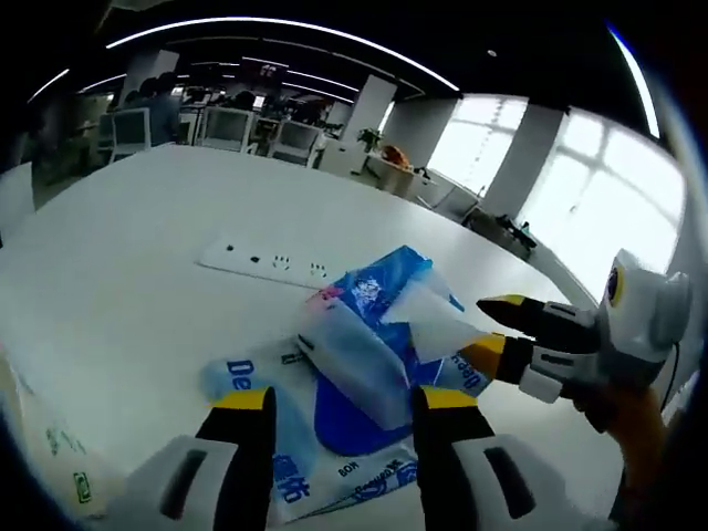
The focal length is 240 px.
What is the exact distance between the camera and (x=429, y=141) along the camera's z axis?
3.174 meters

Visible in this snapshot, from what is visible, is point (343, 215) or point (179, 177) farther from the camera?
point (343, 215)

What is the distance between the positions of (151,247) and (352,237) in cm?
31.6

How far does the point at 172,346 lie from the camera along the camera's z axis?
123mm

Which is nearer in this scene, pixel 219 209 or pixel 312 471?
pixel 312 471

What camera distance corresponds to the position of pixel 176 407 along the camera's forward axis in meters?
0.097

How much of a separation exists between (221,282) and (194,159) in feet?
1.121

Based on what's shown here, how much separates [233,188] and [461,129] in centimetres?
359.5

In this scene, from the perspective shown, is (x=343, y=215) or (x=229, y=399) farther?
(x=343, y=215)

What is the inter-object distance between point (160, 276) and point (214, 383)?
0.350 feet

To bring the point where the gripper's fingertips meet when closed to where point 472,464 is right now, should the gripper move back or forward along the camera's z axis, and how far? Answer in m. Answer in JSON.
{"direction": "back", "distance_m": 0.077}

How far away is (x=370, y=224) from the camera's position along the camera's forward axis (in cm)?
51.4

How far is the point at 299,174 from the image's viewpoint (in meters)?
0.557

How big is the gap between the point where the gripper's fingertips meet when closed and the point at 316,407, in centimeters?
5.1

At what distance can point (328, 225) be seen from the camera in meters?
0.395

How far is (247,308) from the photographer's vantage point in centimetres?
18.6

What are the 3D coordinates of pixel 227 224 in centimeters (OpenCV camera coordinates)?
(-15.2, -6.9, 25.3)

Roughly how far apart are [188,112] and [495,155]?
3.378 m

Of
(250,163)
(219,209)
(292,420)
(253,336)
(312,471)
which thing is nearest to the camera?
(312,471)

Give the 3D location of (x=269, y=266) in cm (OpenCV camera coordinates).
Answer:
(-8.7, -1.5, 23.9)

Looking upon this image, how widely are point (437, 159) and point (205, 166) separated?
3.494m

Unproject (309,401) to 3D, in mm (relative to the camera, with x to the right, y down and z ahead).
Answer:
(-30, 87, 150)

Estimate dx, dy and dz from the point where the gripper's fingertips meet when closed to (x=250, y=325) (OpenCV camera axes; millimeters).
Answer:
(-79, -13, 51)

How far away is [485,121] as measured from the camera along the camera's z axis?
2.270 meters

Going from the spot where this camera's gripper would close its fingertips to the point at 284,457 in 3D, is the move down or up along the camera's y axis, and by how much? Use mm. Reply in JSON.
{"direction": "down", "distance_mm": 59}

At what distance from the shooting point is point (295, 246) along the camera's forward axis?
0.295 meters

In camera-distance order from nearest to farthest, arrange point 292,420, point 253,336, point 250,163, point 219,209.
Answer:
point 292,420 → point 253,336 → point 219,209 → point 250,163
